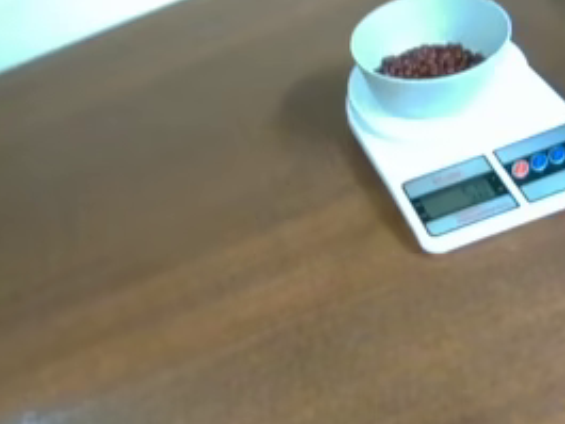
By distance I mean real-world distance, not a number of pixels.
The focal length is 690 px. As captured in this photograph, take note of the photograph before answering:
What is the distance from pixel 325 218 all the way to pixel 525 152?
15.8 centimetres

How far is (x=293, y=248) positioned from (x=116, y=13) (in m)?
0.463

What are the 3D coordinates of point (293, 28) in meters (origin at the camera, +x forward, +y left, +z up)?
(0.760, -0.009, 0.198)

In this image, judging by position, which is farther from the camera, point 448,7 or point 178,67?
point 178,67

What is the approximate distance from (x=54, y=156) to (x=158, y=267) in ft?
0.700

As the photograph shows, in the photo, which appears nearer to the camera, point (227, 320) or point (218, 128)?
point (227, 320)

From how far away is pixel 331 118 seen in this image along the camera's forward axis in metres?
0.641

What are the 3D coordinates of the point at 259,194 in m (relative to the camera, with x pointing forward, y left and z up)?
(0.591, 0.021, 0.014)

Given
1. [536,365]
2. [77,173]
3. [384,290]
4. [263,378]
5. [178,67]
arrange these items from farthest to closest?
[178,67], [77,173], [384,290], [263,378], [536,365]

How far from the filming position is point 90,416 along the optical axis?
47.2cm

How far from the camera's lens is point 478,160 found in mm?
538

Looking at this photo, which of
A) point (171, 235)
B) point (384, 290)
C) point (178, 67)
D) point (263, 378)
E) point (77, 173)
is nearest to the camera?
point (263, 378)

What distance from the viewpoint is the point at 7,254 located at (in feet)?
1.977

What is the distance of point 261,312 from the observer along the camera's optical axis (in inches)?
19.95

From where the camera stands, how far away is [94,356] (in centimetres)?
50.7

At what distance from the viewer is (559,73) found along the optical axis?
24.46 inches

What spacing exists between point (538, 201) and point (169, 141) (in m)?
0.337

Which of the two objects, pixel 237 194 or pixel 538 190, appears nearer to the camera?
pixel 538 190

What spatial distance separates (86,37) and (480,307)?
597 millimetres

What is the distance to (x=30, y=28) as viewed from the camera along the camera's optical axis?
2.694ft

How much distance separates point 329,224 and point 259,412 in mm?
166

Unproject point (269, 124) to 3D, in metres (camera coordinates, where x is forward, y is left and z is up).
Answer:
(0.655, 0.014, 0.082)

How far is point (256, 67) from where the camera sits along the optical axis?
72.3 cm
